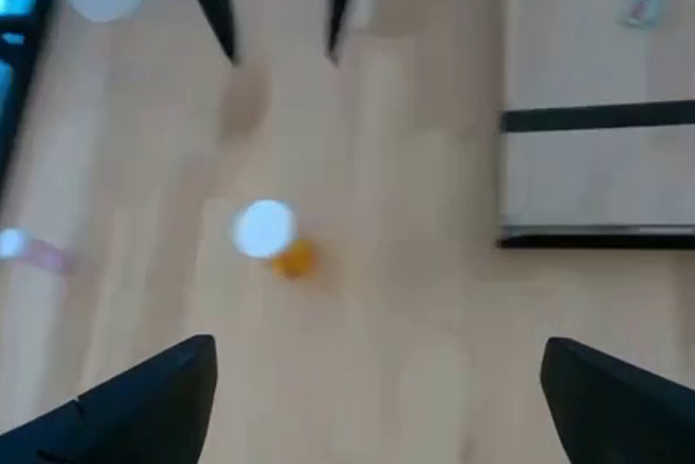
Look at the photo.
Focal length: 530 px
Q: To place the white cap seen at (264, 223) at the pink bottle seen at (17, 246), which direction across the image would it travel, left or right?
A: Left.
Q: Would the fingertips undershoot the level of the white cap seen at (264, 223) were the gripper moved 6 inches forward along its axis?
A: Yes.
